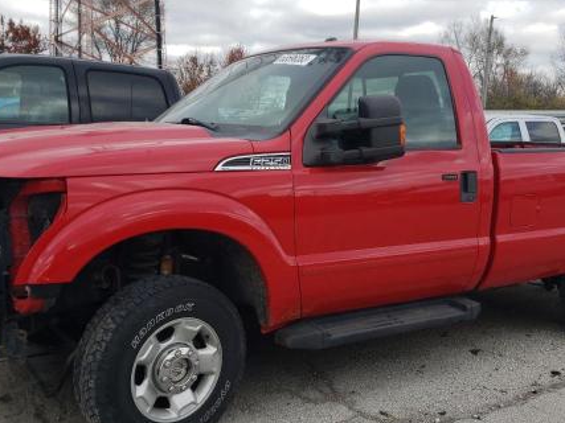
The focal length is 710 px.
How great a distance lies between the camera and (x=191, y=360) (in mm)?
3334

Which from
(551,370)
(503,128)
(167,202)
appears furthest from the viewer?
(503,128)

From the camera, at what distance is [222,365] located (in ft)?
11.3

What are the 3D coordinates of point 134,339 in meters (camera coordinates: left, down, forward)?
(0.66, 0.57, 3.13)

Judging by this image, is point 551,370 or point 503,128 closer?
point 551,370

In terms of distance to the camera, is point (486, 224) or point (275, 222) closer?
point (275, 222)

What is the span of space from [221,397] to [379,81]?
198 centimetres

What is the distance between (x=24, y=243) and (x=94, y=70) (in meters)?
3.76

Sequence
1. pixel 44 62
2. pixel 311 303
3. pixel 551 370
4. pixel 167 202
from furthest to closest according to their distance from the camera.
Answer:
pixel 44 62, pixel 551 370, pixel 311 303, pixel 167 202

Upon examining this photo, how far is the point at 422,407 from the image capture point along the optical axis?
3.88 metres

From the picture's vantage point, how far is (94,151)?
3145mm

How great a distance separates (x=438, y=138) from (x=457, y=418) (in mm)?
1627

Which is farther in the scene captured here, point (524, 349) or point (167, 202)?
point (524, 349)

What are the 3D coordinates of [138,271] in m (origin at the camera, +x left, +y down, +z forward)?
(0.72, 0.30, 3.56)

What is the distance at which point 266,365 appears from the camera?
451cm

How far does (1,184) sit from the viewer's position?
10.4ft

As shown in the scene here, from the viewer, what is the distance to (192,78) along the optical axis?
32150mm

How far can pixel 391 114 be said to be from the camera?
11.7 ft

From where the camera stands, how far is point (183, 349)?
10.8ft

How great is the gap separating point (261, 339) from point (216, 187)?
1.96 metres

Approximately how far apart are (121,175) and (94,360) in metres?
0.82

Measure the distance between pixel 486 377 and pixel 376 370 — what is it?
693 millimetres

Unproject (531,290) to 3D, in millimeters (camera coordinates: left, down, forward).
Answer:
(-2408, 761, 6736)
